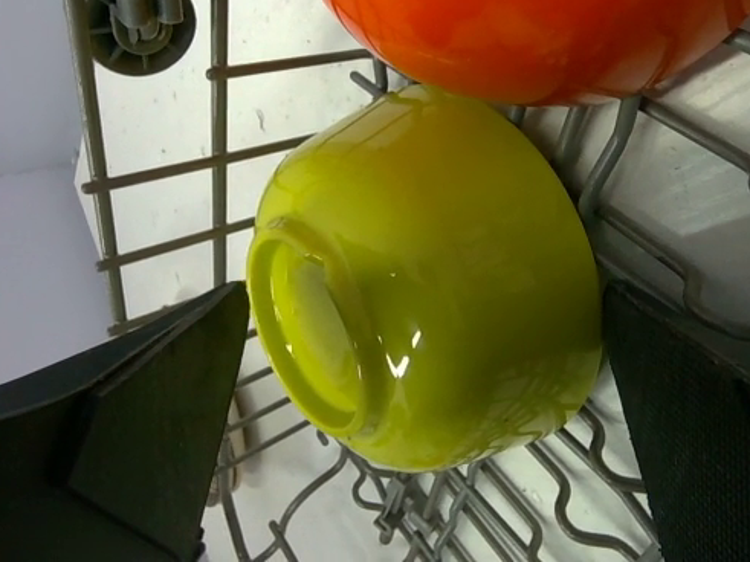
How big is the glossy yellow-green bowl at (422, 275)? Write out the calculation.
True size ≈ 9.1 cm
Edge pixels: (354, 116), (489, 452)
Apparent size = √((489 − 354)² + (452 − 116)²) = 362 px
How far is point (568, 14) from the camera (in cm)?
9.3
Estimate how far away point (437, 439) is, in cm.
13.8
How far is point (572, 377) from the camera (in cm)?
14.5
